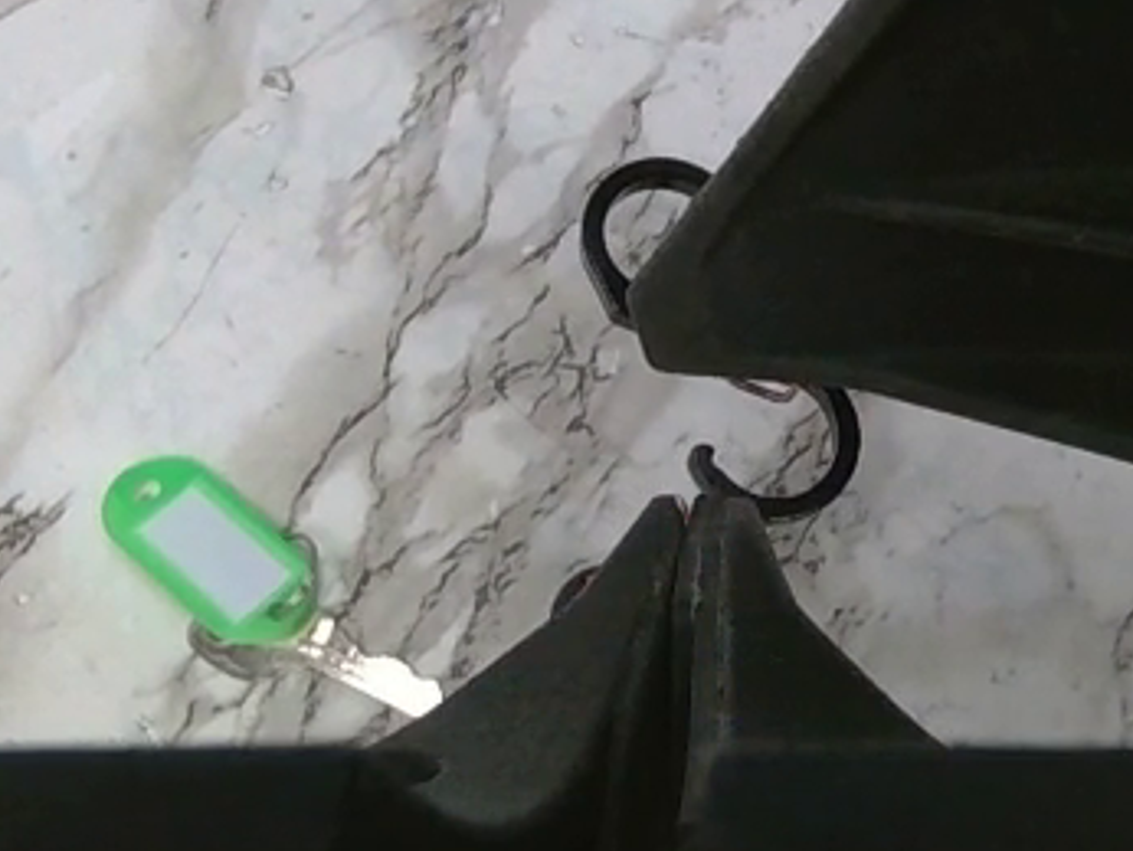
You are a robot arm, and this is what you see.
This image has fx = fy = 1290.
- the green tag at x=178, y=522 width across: 2.2 cm
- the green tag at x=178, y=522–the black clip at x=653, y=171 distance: 12.2 cm
